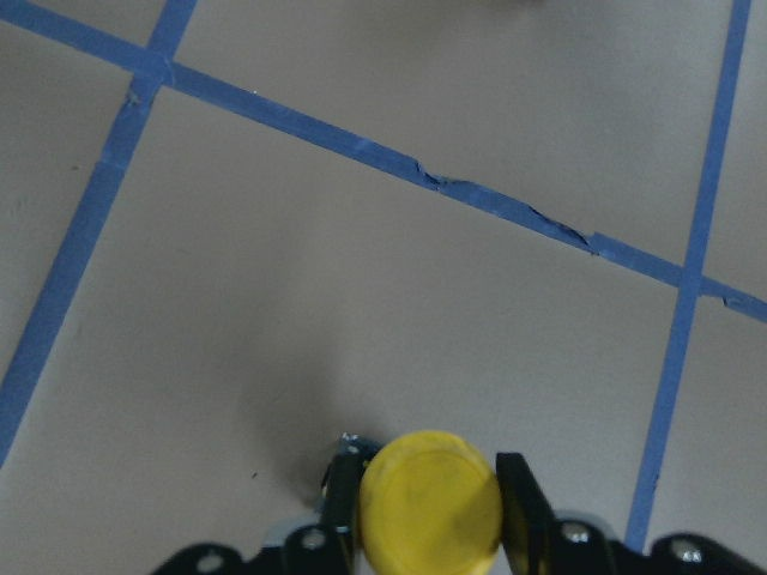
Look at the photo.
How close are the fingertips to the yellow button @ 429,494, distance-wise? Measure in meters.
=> approximately 0.019 meters
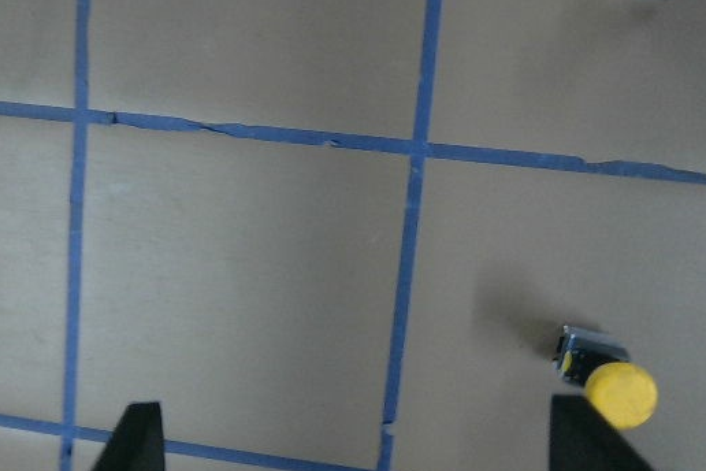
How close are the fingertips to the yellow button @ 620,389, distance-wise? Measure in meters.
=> approximately 0.295 meters
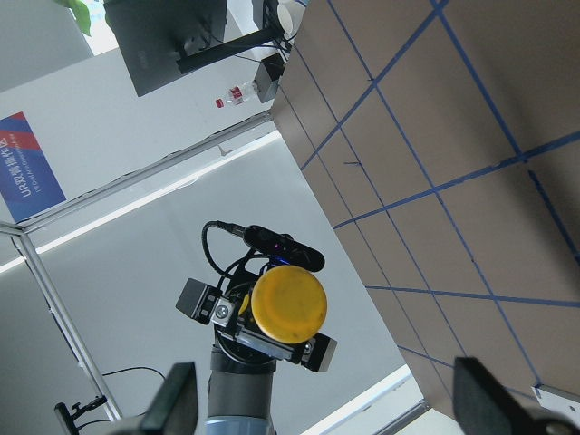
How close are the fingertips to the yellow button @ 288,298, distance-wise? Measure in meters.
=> approximately 0.058 meters
